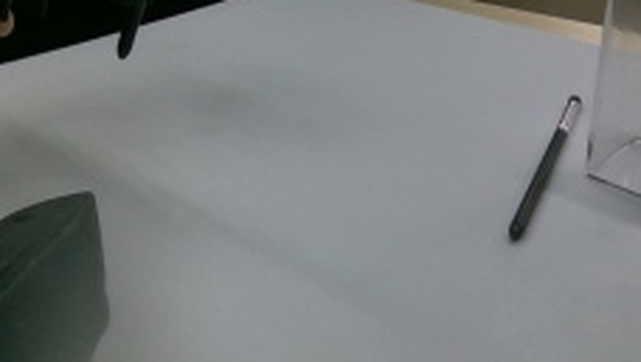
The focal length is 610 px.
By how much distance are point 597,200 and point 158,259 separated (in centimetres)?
21.2

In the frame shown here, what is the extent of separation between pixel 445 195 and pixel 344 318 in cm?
9.7

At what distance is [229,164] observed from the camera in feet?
1.170

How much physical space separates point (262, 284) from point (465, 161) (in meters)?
0.138

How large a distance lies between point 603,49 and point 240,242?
0.629 feet

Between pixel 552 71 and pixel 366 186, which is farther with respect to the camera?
pixel 552 71

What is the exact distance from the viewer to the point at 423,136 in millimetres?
363

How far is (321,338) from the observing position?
0.237m

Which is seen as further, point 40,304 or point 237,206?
point 237,206

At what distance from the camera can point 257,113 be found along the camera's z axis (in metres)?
0.411

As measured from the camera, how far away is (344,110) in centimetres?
40.2

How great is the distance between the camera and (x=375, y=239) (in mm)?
285

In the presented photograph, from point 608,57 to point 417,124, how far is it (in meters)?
0.128

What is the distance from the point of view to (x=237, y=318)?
0.251 m

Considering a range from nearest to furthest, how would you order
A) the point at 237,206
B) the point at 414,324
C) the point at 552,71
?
the point at 414,324 < the point at 237,206 < the point at 552,71

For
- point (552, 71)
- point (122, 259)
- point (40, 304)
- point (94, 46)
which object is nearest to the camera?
point (40, 304)

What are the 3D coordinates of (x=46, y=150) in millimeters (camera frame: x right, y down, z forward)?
(-174, -20, 394)

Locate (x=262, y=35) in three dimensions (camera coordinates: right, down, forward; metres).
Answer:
(-0.051, -0.131, 0.549)

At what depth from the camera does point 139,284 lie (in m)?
0.275

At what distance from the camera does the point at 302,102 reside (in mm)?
419

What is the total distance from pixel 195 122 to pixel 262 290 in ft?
0.588

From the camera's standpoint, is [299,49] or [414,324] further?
[299,49]

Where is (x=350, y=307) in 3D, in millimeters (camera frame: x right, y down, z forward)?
(12, 51, 249)
